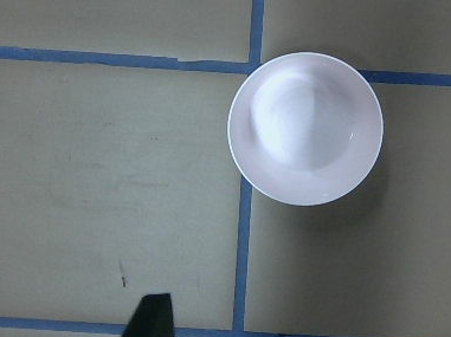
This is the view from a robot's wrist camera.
The pale pink bowl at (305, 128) — how far ahead of the fingertips along the approach axis? In centimetres, please. -> 30.5 centimeters
Q: in the end effector's frame, how should the end effector translate to align with the pale pink bowl? In centimetres, please. -> left 0.5 centimeters and up 0.4 centimeters
